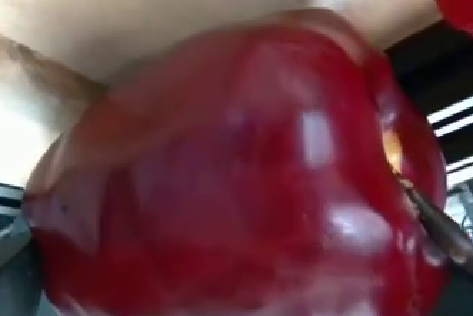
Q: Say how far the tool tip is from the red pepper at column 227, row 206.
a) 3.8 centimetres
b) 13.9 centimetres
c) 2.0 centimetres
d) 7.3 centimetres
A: a
